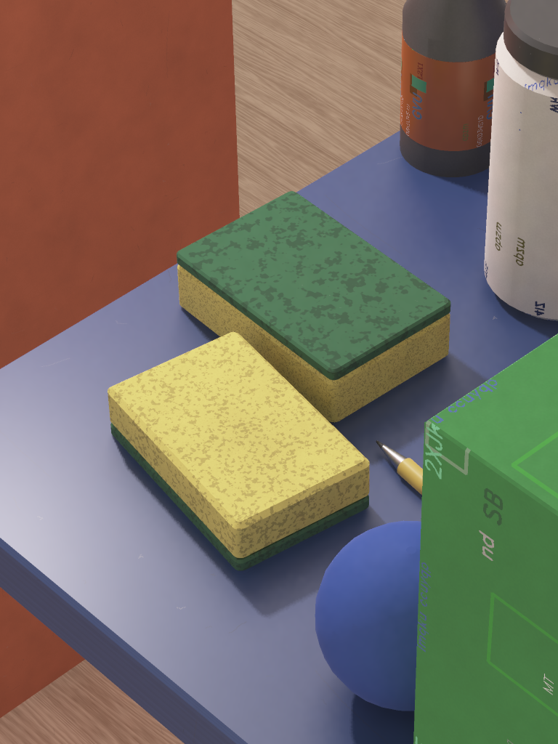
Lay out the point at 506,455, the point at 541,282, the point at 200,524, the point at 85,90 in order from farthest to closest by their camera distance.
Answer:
the point at 85,90, the point at 541,282, the point at 200,524, the point at 506,455

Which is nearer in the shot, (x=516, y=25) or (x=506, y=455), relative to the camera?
(x=506, y=455)

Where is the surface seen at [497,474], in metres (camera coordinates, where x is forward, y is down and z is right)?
(0.642, 0.028, 0.060)

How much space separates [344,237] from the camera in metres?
0.98

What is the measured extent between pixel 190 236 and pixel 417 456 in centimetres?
70.6

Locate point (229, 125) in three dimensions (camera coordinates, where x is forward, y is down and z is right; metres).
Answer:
(1.580, -0.168, -0.034)

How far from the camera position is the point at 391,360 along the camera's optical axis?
94.2 centimetres

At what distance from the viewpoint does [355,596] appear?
2.601 feet

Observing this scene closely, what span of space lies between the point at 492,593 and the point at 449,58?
399 mm

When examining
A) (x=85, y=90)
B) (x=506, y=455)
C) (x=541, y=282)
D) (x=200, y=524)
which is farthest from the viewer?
(x=85, y=90)

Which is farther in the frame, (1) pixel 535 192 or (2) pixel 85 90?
(2) pixel 85 90

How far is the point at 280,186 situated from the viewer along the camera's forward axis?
7.252 ft

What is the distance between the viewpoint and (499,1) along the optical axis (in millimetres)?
1019

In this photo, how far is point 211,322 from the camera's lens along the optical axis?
0.98 meters

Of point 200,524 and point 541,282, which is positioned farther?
point 541,282

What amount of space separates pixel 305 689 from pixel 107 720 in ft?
3.00

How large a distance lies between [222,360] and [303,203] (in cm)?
10.1

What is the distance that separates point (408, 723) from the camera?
0.82 meters

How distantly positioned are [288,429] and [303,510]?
38mm

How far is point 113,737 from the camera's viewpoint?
1719 mm

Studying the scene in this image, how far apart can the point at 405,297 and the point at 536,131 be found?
0.09 metres

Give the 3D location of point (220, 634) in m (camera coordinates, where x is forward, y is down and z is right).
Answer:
(0.858, 0.097, -0.022)

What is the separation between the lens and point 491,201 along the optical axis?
3.173ft
